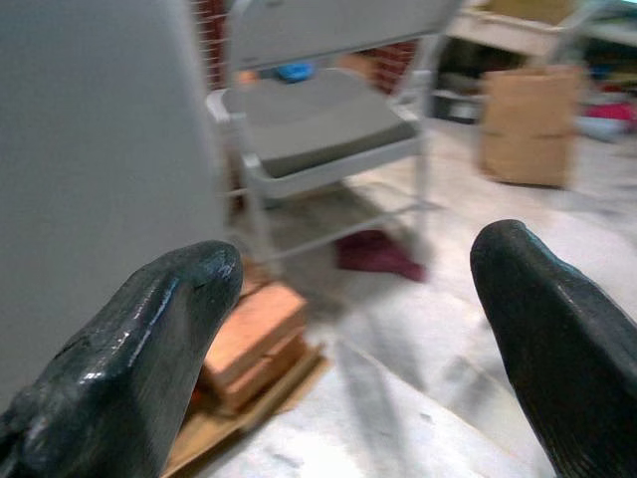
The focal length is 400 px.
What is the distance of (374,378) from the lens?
87.7cm

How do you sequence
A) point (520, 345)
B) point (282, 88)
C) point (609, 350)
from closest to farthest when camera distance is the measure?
point (609, 350)
point (520, 345)
point (282, 88)

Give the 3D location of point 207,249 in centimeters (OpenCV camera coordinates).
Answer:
(-2.5, 0.3, 9.1)

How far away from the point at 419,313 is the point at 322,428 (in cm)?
36.1

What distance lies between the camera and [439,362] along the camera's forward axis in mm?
902

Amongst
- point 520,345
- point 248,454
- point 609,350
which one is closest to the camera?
point 609,350

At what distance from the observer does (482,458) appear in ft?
2.521

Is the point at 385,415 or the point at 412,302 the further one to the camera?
the point at 412,302

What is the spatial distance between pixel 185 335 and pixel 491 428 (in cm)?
89.9

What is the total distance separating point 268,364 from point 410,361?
1.077 feet

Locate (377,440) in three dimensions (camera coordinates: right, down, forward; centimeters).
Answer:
(11.8, 40.3, 79.2)

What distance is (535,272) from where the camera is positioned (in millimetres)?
76

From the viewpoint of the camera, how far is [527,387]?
7.9 centimetres

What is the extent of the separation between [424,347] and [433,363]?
0.043 metres

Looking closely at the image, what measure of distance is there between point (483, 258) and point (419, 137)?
2.602 ft

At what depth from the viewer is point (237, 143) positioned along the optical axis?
733mm

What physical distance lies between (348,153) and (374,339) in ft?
1.423

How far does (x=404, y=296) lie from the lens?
3.374ft

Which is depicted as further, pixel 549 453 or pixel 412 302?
pixel 412 302

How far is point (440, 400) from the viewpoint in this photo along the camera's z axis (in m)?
0.845

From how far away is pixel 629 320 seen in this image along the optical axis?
64 mm

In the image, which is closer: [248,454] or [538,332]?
[538,332]

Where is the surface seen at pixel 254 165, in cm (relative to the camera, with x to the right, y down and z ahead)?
(-12.0, -13.3, 76.4)
